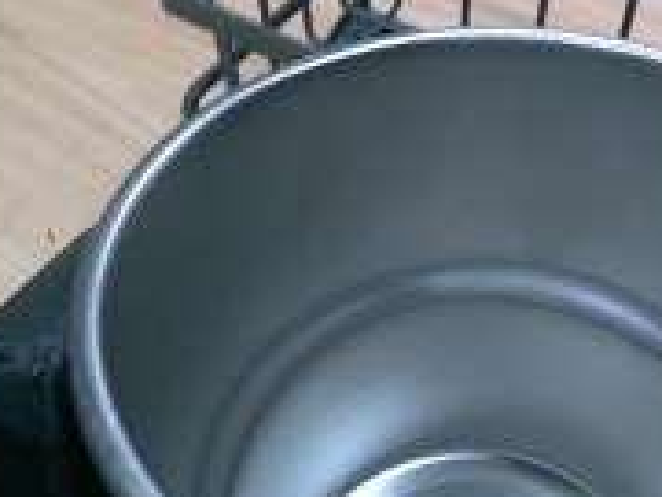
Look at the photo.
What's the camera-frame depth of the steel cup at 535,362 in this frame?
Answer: Approximately 112 millimetres.
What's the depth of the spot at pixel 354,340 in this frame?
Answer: Approximately 108 millimetres.
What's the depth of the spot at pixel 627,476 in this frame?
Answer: Approximately 109 millimetres.
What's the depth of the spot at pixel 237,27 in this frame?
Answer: Approximately 198 millimetres.
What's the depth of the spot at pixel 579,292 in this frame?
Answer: Approximately 105 millimetres.
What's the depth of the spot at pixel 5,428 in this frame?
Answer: Approximately 69 millimetres.
